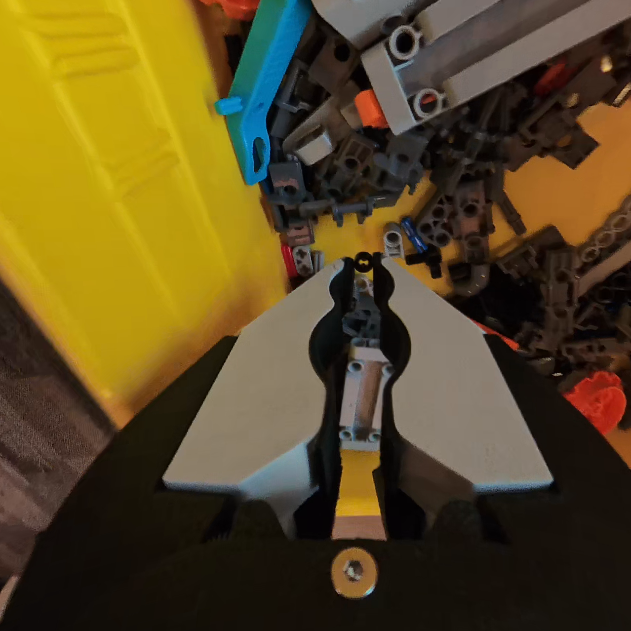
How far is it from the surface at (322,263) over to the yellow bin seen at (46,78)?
11.3 centimeters.
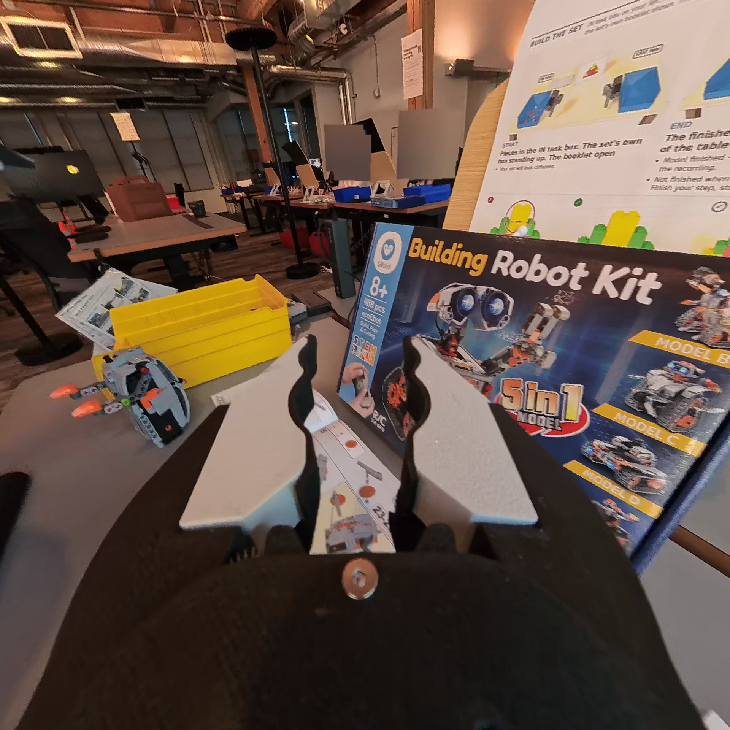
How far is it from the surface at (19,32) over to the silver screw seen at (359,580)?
716.3 centimeters.
